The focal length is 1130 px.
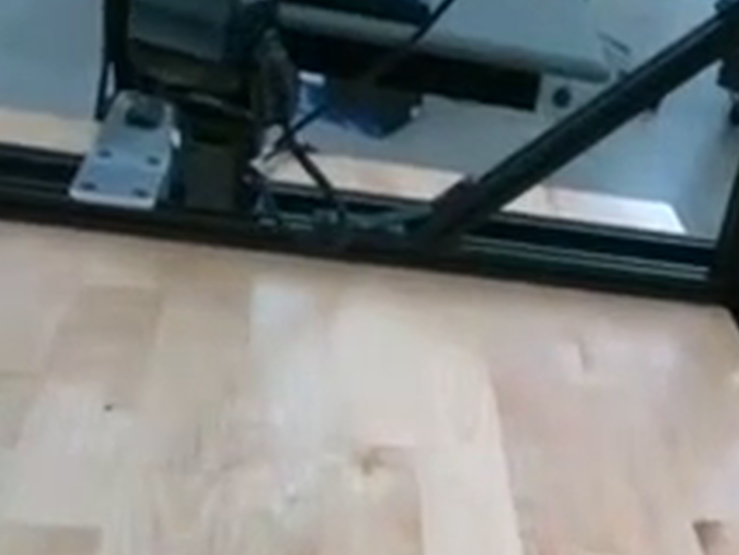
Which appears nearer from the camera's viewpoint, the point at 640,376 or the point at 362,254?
the point at 640,376

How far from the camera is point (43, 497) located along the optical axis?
0.520 meters

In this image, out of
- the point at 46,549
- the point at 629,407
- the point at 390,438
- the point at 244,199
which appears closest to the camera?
the point at 46,549

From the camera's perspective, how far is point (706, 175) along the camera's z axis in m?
2.990

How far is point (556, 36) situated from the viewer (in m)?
1.100

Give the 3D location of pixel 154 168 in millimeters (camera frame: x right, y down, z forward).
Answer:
(-136, -69, 793)

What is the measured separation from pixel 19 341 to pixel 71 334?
0.026m

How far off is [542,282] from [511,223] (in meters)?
0.065

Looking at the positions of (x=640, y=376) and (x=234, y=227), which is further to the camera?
(x=234, y=227)

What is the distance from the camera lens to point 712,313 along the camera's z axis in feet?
2.524

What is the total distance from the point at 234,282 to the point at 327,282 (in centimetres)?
5.7

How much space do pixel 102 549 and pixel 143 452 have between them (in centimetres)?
7.2

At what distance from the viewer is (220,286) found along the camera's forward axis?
2.331ft

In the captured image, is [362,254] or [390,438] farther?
[362,254]

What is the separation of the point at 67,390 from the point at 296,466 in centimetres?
12.3

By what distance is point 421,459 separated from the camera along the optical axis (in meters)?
0.576

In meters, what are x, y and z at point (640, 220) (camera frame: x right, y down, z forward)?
(0.215, -0.046, 0.882)

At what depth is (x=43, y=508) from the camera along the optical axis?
515 mm

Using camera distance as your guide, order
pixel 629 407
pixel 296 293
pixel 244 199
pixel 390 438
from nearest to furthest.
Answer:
pixel 390 438 < pixel 629 407 < pixel 296 293 < pixel 244 199

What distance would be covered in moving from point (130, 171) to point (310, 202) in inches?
4.53

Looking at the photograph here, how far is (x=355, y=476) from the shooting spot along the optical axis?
55.8 cm

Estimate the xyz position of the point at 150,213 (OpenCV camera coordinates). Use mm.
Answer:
(-132, -37, 754)

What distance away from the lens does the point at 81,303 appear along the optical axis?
2.210ft
